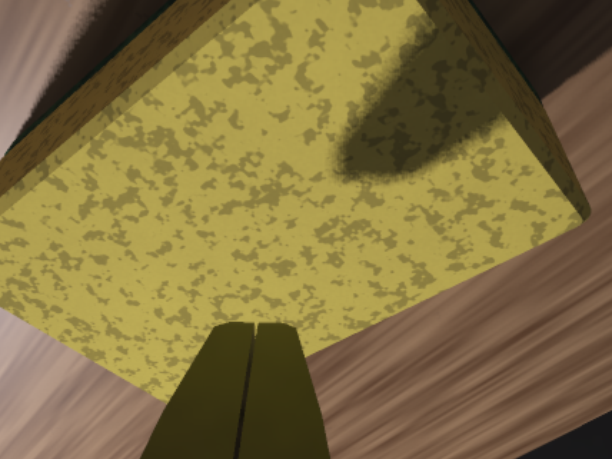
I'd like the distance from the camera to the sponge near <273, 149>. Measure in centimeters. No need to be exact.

Its depth is about 10 cm.

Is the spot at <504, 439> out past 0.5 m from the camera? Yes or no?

No.

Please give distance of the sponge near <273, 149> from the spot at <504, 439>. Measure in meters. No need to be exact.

Best guess: 0.18 m.

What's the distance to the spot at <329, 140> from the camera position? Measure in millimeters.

Roughly 97 mm.

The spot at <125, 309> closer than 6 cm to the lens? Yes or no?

No.

